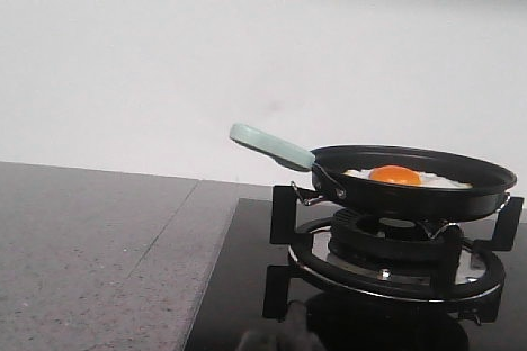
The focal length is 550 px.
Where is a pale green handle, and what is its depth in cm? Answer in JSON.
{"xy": [269, 146], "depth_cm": 35.7}
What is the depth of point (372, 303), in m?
0.392
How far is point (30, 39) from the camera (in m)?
0.667
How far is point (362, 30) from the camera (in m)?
0.663
